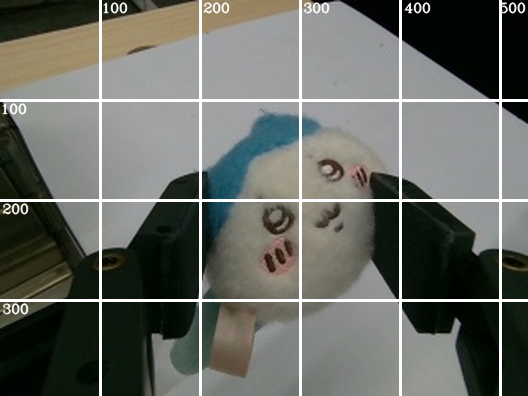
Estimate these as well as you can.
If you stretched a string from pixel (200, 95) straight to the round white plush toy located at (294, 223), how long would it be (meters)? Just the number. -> 0.237
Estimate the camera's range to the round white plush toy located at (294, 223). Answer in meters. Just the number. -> 0.088
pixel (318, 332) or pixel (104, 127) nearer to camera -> pixel (318, 332)
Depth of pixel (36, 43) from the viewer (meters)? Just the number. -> 0.339
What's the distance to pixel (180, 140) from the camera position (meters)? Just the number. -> 0.265
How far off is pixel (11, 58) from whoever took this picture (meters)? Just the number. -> 0.320
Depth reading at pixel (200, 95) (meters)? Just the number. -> 0.298
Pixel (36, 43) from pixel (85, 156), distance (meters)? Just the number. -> 0.180
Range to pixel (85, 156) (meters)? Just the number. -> 0.243
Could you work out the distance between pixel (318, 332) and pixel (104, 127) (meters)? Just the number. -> 0.203
